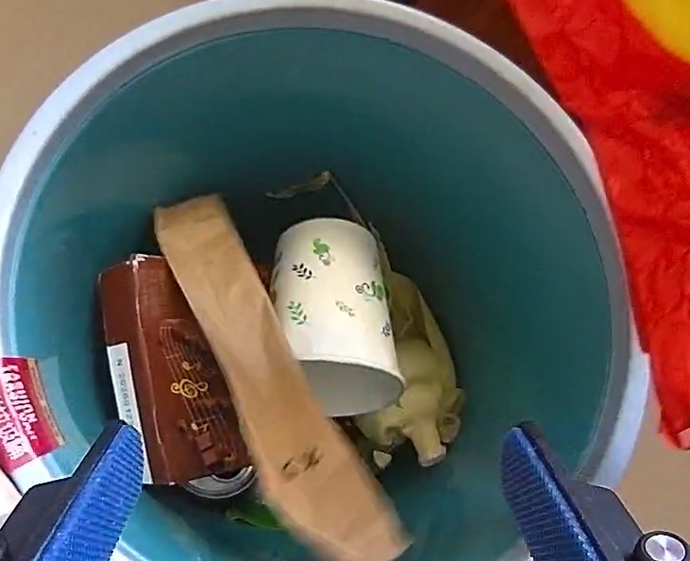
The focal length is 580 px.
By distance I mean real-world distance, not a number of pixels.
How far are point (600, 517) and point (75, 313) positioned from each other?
21.1 centimetres

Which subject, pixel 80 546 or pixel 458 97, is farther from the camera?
pixel 458 97

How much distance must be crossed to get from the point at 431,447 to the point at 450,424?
1.6 centimetres

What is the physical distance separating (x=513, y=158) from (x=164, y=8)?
656 millimetres

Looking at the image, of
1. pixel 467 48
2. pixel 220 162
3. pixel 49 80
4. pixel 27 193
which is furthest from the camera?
pixel 49 80

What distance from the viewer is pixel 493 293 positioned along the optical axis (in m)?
0.290

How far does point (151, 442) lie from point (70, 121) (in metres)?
0.137

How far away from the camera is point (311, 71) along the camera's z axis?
23.6cm

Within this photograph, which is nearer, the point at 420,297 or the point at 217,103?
the point at 217,103

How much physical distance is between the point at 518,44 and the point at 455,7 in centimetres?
7.2

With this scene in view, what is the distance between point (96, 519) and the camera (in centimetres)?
8.7

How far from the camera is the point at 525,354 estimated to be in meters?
0.265

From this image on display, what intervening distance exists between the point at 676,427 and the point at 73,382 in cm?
21.4

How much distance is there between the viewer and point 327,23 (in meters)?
0.213

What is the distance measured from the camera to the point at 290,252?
0.906 ft

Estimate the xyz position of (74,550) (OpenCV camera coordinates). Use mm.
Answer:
(-42, 42, 77)

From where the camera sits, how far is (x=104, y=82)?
0.180 m

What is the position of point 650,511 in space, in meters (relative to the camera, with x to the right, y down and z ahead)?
(0.411, 0.305, 0.652)

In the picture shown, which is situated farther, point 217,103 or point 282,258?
point 282,258

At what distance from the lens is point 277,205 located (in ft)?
1.070

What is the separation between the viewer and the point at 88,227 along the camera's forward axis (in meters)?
0.218

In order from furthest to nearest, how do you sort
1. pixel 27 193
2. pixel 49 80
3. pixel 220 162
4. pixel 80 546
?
pixel 49 80
pixel 220 162
pixel 27 193
pixel 80 546

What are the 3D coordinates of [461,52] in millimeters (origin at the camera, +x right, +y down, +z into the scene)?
(47, -91, 216)
